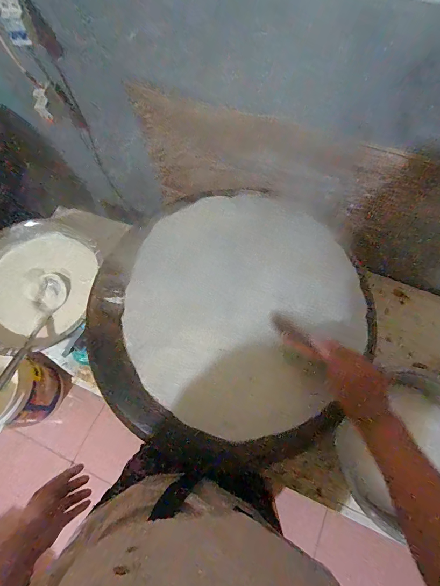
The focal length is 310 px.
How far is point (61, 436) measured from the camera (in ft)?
4.209

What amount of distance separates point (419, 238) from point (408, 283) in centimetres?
14.1

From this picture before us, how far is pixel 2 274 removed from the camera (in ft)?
2.855

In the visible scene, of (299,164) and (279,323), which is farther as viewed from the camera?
(299,164)

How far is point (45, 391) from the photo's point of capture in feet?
4.109

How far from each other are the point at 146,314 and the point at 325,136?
20.94 inches

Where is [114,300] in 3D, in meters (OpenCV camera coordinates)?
(-0.202, 0.015, 0.588)

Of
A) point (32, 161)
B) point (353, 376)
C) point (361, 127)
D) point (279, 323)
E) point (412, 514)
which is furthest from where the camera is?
point (32, 161)

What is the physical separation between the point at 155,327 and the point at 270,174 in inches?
17.39

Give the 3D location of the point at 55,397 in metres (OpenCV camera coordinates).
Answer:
(-0.689, 0.435, 1.281)

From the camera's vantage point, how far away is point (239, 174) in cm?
71.6

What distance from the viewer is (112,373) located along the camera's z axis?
558 millimetres

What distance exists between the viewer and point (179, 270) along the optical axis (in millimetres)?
613

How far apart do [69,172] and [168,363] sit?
26.83 inches

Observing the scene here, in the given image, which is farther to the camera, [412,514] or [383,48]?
[383,48]

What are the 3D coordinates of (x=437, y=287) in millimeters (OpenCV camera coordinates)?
(591, -14, 835)

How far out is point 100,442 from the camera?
4.258 feet

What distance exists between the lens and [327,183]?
70.9 cm

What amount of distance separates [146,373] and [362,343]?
1.277ft

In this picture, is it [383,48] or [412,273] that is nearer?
[383,48]

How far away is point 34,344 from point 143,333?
1.213ft

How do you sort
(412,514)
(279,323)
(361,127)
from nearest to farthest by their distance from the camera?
(412,514)
(279,323)
(361,127)

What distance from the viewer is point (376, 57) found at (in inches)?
21.93
